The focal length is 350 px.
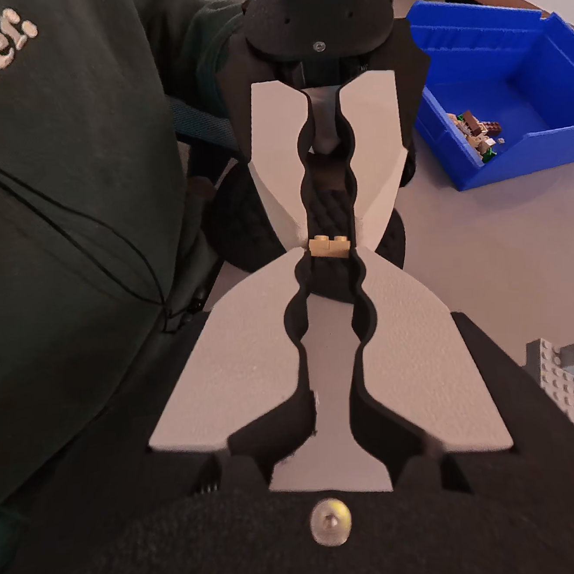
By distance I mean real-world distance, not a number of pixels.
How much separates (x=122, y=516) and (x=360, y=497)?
0.036 metres

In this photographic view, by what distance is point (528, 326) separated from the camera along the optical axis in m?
0.335

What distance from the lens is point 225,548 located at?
0.049 meters

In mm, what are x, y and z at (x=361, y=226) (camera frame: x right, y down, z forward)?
(32, -25, 140)

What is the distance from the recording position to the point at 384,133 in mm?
146

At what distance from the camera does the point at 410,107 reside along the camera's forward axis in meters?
0.147

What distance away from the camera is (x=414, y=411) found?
6.7 centimetres

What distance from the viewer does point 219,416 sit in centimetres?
7.1

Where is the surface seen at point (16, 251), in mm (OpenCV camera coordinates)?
(-118, -17, 176)

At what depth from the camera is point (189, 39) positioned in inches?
12.18

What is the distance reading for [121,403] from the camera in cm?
7.7

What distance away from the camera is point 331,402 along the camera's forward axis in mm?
272

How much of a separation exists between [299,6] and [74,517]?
0.204 metres

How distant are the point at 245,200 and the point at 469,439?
282 mm

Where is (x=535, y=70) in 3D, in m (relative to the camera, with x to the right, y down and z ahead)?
(0.400, -0.344, 0.497)
